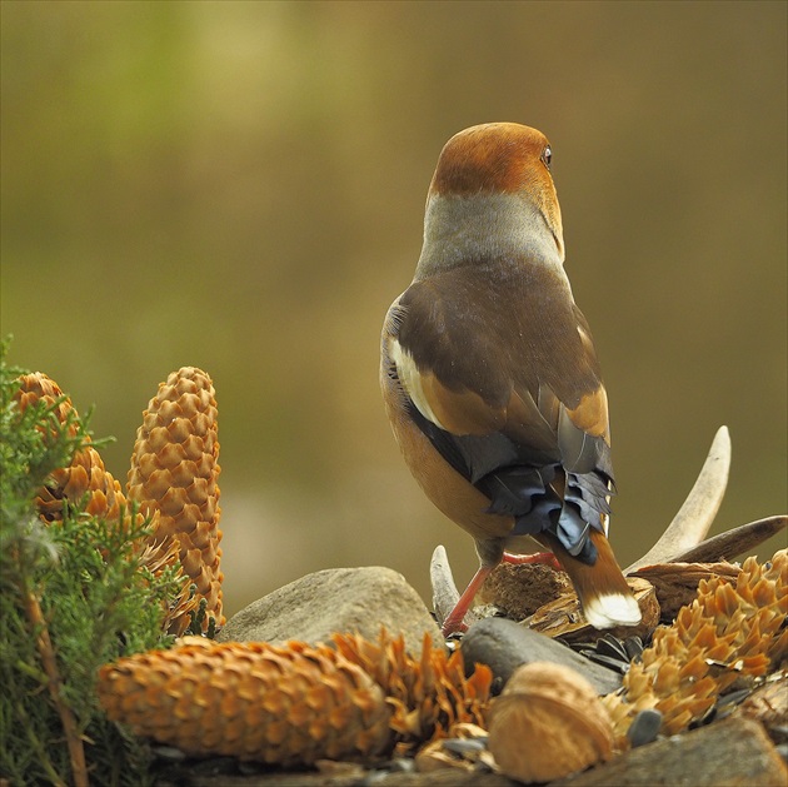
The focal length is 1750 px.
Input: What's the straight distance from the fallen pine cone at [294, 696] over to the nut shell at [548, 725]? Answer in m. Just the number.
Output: 0.07
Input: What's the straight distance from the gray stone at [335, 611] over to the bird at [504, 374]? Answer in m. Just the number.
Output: 0.12
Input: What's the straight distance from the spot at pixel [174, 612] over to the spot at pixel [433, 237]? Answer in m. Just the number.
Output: 0.18
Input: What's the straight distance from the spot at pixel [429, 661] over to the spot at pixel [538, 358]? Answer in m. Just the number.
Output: 0.16
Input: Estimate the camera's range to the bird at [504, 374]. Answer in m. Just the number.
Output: 0.59
